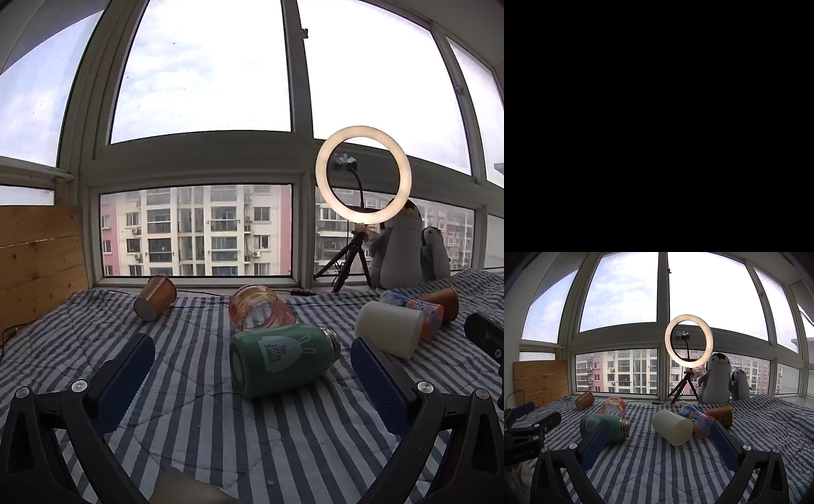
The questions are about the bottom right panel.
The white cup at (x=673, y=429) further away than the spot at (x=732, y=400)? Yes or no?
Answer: no
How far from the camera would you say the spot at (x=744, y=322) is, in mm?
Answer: about 603 millimetres
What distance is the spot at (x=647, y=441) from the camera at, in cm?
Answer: about 28.6 centimetres
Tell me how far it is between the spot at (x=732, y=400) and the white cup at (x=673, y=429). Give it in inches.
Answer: about 20.8 inches
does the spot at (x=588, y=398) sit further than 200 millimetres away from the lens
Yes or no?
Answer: yes
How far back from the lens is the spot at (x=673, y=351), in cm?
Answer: about 58.1 centimetres
